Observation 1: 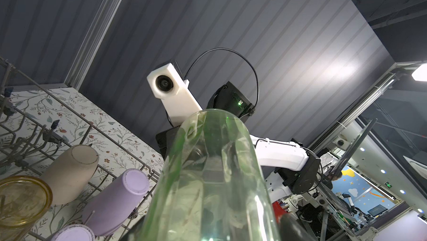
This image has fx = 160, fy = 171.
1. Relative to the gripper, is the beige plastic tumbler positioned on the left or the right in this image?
Left.
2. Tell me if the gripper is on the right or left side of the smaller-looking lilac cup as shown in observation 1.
Right.
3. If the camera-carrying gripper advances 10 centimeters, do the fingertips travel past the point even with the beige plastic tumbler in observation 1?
No.
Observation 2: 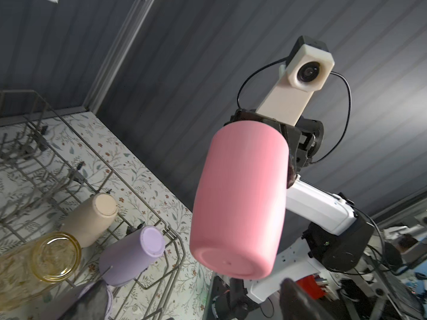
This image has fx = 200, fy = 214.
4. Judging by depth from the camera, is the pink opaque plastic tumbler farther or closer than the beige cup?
Closer.
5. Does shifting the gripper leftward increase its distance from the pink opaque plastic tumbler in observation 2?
Yes.
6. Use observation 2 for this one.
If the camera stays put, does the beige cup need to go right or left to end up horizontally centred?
Right.
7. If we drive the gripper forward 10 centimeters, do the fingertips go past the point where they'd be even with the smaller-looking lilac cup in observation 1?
No.
